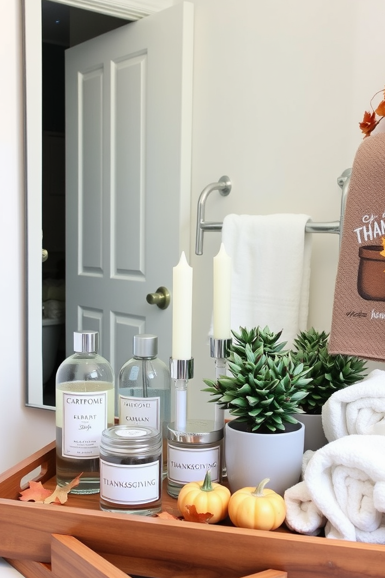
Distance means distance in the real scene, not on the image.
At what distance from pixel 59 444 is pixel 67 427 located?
0.04 metres

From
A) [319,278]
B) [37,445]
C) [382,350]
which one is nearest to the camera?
[382,350]

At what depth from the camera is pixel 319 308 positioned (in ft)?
3.34

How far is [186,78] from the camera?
1107 mm

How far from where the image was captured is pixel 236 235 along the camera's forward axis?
107cm

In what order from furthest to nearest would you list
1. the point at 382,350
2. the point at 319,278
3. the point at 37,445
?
the point at 37,445 > the point at 319,278 > the point at 382,350

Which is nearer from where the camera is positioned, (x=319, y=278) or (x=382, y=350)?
(x=382, y=350)

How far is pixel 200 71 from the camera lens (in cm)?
111

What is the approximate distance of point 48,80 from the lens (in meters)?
1.16

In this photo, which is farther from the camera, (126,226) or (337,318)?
(126,226)

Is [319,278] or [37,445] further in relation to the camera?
[37,445]

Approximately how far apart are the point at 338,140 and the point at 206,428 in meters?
0.47

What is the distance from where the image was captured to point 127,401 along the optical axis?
96 centimetres

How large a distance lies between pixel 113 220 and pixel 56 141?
170 mm

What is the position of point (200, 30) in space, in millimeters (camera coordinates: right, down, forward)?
(14, -429, 1104)

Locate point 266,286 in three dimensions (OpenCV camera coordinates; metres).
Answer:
(0.12, 0.00, 1.05)

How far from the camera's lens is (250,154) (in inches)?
42.1

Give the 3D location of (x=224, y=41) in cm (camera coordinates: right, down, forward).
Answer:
(5, -41, 109)

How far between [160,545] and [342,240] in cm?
48

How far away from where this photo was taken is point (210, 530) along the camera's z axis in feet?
2.23

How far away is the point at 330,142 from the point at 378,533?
0.58 meters

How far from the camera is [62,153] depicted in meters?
1.15

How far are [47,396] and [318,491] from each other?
25.0 inches
